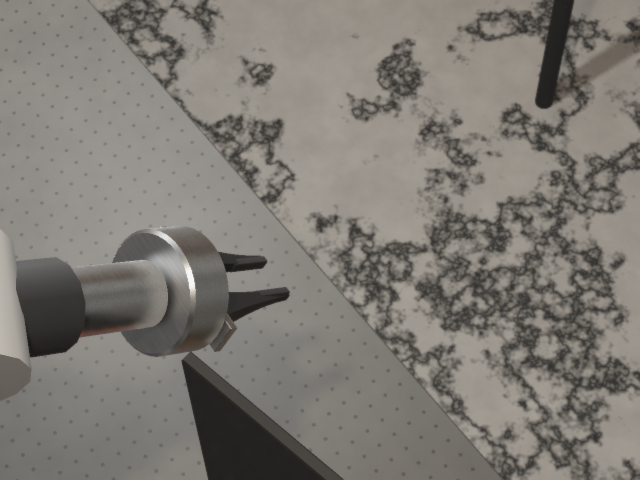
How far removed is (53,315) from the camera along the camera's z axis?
92.7cm

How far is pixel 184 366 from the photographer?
957 mm

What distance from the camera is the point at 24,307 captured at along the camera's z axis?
2.990 ft

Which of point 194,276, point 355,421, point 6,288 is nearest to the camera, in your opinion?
point 6,288

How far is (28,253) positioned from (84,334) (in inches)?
21.92

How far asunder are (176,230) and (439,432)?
478 mm

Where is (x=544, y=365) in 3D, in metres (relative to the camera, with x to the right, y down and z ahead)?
(0.319, 0.178, 2.316)

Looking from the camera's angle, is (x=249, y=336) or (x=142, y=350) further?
(x=249, y=336)

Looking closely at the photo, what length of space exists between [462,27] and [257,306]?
1.585 m

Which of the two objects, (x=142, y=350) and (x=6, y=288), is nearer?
(x=6, y=288)

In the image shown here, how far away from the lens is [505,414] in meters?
2.282

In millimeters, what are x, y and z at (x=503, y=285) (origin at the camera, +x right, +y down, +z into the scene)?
(267, 66, 2375)

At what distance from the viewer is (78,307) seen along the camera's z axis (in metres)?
0.940

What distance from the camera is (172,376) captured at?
4.751 feet

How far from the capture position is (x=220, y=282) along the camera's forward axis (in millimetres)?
1010

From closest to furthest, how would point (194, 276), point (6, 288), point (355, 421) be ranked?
point (6, 288) → point (194, 276) → point (355, 421)

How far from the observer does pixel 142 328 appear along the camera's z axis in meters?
1.024

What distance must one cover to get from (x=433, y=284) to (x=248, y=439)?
4.658 ft

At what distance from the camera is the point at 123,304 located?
0.975 m

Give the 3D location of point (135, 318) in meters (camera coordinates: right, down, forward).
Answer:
(-0.112, 0.048, 0.988)

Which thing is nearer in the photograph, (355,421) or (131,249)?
(131,249)

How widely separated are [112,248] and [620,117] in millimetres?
1207

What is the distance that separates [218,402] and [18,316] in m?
0.134
